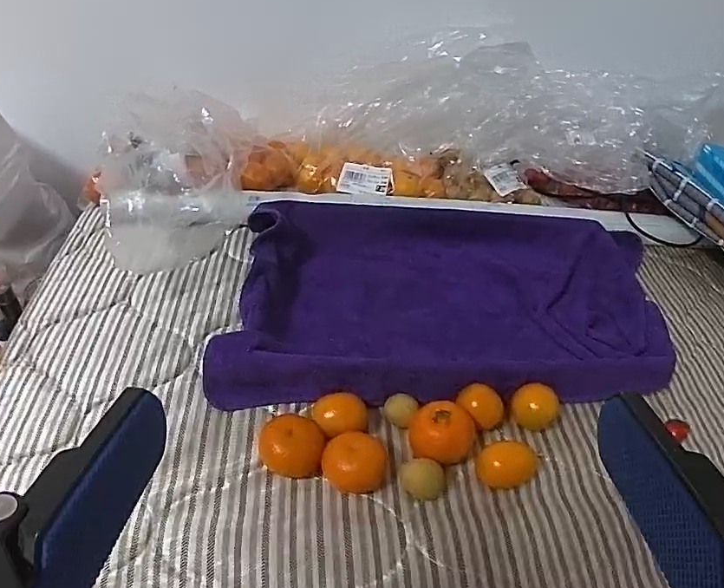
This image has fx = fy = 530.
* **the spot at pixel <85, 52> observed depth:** 555 mm
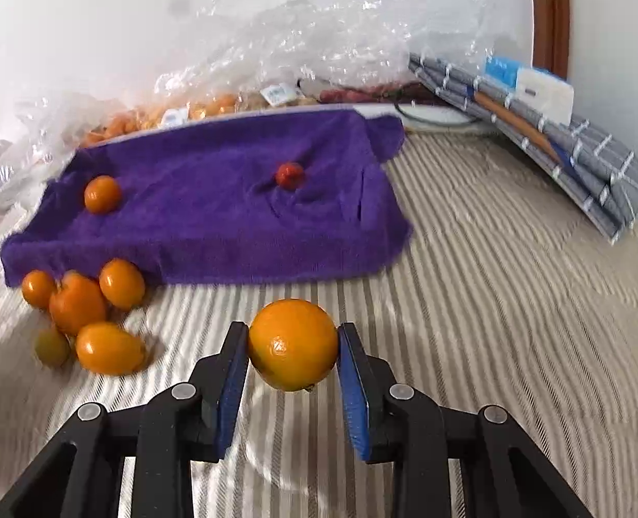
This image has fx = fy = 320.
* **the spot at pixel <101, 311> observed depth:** 169 mm
